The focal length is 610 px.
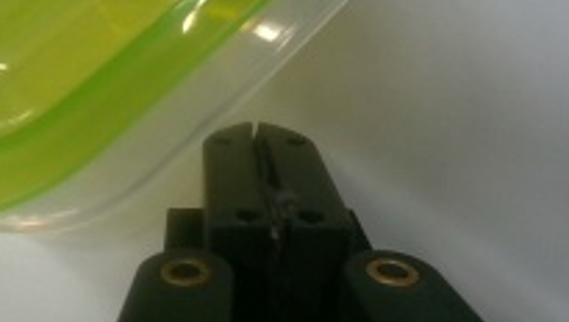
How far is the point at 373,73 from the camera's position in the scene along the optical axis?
0.426ft

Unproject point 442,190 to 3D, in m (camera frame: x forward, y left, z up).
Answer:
(0.119, -0.029, -0.005)

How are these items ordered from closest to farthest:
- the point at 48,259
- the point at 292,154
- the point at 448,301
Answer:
1. the point at 448,301
2. the point at 292,154
3. the point at 48,259

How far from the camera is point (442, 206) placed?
117 mm

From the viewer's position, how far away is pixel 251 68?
0.379 feet

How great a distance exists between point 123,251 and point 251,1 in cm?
5.7

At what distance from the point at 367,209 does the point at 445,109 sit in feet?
0.087

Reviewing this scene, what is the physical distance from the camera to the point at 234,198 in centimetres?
8.2

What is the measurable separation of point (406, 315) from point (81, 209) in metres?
0.060

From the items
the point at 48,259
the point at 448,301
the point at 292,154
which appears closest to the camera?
the point at 448,301

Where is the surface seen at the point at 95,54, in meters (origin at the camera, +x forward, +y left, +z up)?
(0.123, 0.040, 0.023)

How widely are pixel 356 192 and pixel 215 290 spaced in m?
0.056

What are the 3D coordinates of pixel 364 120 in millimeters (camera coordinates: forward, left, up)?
(125, -16, 8)

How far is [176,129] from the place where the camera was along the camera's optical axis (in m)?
0.109

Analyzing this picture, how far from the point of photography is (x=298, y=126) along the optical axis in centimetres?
12.6

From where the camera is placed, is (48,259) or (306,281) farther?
(48,259)

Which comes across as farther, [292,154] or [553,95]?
[553,95]

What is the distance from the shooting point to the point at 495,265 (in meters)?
0.112

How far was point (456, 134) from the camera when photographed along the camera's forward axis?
12.3 centimetres

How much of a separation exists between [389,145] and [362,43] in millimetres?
25

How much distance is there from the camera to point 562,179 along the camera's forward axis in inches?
4.67

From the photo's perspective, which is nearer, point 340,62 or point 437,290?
point 437,290

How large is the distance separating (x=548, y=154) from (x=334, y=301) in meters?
0.063
